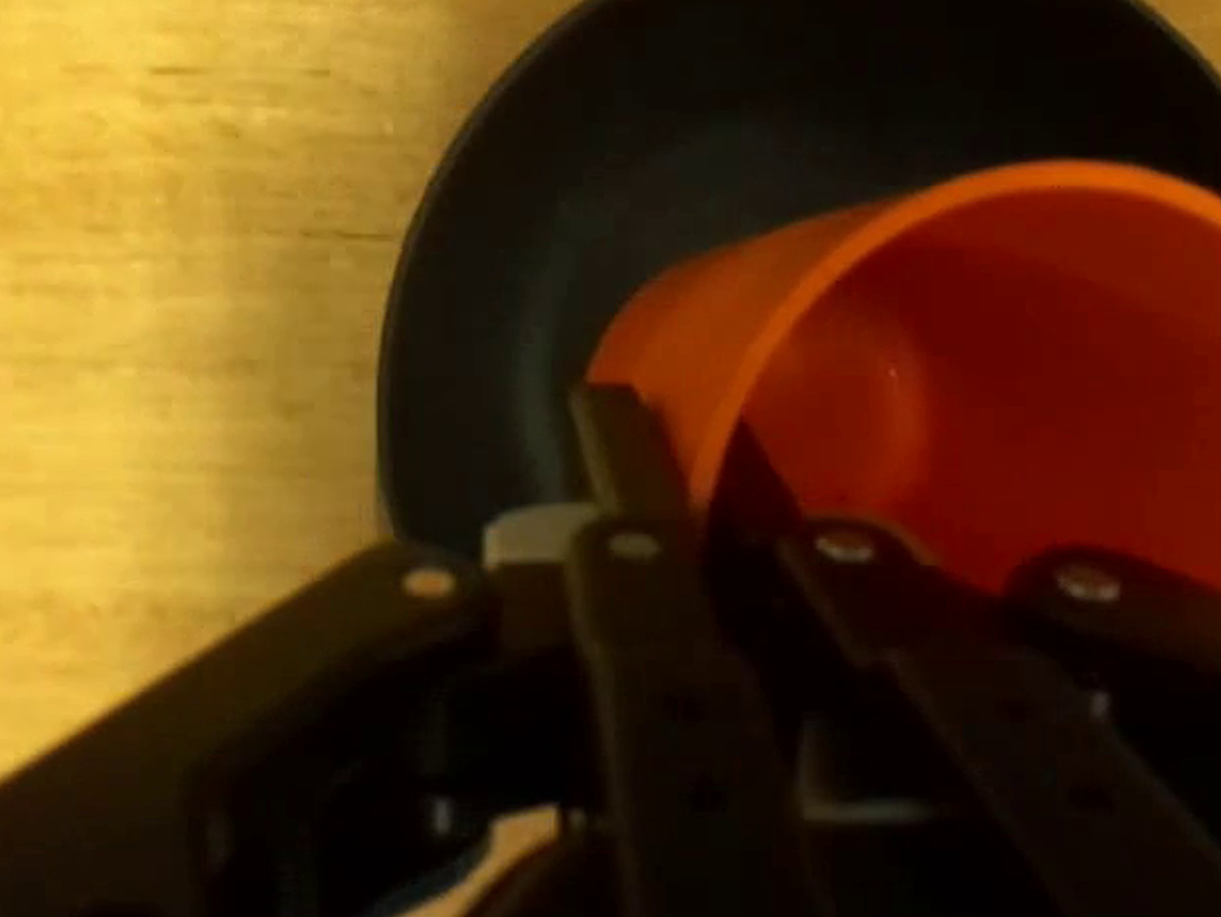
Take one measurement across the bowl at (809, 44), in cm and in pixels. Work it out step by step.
True size ≈ 14.7 cm
Edge pixels: (383, 322), (1169, 25)
Size in pixels = sqrt((1169 - 383)^2 + (322 - 25)^2) = 840 px
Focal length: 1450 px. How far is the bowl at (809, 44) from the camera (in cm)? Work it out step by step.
Distance from the camera = focal length * true size / size in pixels = 1450 * 14.7 / 840 = 25.4 cm
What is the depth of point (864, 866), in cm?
9.2
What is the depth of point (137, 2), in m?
0.31
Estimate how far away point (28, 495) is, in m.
0.32
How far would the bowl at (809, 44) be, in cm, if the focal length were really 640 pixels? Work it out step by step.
Distance from the camera = focal length * true size / size in pixels = 640 * 14.7 / 840 = 11.2 cm
